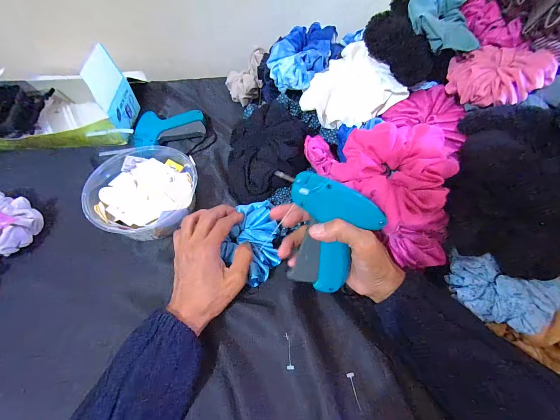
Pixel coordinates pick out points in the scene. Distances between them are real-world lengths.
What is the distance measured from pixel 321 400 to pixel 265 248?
17.5 cm

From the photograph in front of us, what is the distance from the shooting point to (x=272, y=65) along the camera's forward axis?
1.384ft

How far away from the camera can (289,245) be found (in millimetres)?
307

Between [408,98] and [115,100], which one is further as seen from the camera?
[115,100]

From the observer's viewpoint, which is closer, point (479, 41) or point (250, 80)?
point (479, 41)

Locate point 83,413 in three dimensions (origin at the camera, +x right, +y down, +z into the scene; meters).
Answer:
(-0.178, 0.185, 0.238)

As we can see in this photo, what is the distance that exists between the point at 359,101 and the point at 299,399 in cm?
36.9

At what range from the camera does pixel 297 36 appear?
1.335ft

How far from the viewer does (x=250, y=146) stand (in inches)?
15.89

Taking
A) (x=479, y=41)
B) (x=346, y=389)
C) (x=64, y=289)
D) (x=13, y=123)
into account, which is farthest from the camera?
(x=13, y=123)

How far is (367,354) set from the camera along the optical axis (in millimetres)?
301

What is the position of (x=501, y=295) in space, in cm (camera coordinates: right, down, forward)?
(21.4, 8.3, 25.3)

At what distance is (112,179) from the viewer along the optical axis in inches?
14.86

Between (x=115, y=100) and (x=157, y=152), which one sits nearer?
(x=157, y=152)

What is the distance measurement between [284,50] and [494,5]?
0.877 ft

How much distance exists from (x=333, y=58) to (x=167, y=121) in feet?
1.009

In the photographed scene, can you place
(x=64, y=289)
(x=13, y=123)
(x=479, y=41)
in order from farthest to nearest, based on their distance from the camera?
(x=13, y=123) → (x=64, y=289) → (x=479, y=41)

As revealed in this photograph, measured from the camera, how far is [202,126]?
478mm

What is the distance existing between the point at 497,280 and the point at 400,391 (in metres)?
0.154

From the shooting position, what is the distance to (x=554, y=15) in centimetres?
26.1

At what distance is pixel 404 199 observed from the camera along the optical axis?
0.259 m

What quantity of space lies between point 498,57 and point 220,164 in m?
0.399

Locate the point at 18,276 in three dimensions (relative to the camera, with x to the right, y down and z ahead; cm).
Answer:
(-34.7, 8.8, 34.7)
